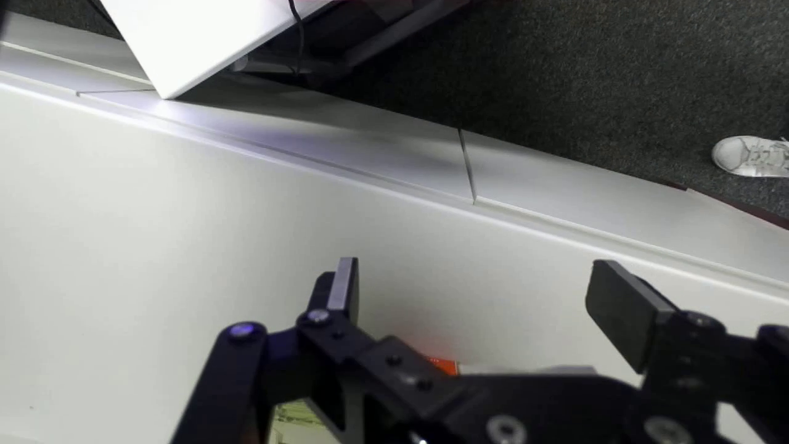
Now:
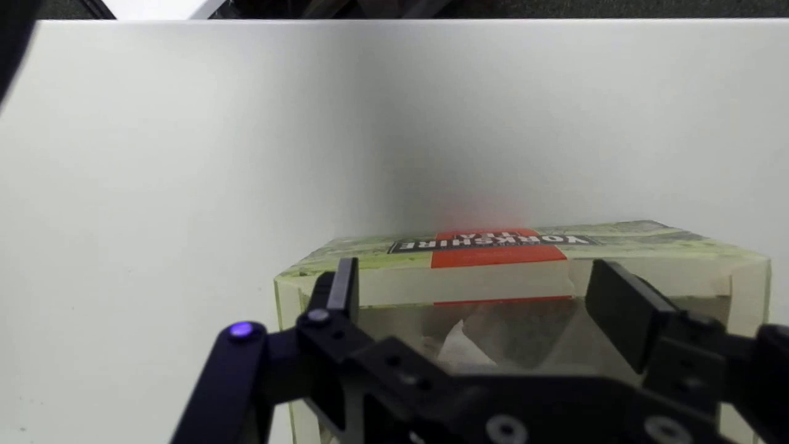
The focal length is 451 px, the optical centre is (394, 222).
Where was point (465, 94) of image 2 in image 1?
[427, 256]
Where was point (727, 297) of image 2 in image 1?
out of view
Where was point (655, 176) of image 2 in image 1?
[553, 347]
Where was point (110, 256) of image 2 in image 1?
[113, 302]
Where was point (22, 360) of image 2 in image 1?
[26, 359]
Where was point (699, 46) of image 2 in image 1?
hidden
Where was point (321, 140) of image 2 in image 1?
[305, 261]
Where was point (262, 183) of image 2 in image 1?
[251, 279]
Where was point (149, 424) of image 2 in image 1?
[131, 424]
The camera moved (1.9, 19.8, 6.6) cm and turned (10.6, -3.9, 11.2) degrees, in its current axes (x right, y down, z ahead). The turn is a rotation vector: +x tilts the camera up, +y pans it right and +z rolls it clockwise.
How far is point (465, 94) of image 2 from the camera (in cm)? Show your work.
Match in image 1: (427, 256)
Lens distortion: small
Corrected for the turn = (427, 256) rotated by (-10.6, 3.9, -11.2) degrees = (474, 332)
Shift in y = 332 - 94 = 238 px
Pixels from centre = 332 - 222 = 110 px
Depth = (focal length * move down - pixels from centre * move ahead) / shift = (451 * 19.8 - 110 * 6.6) / 238 = (8929.8 - 726) / 238 = 8203.8 / 238 = 34.5 cm
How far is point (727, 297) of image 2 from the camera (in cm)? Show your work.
Match in image 1: out of view, so can't triangulate
Depth by eye ≈ 21.8 cm
